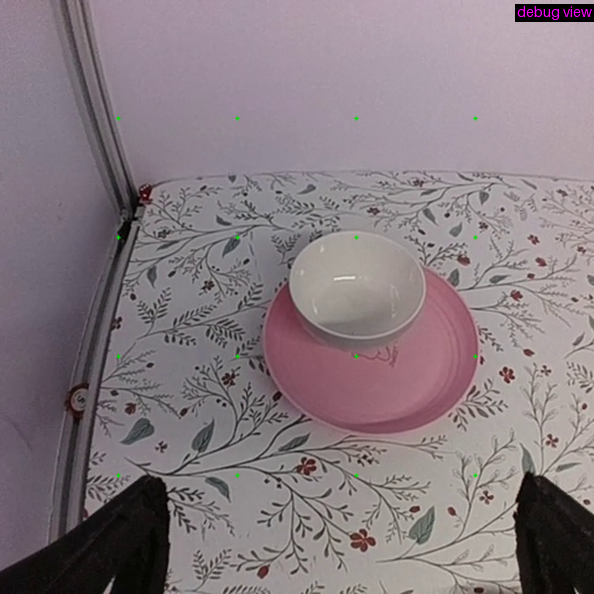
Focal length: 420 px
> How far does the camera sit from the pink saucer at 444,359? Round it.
39 cm
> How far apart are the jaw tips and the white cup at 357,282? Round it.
31 cm
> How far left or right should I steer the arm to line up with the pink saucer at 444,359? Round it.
Right: 10 cm
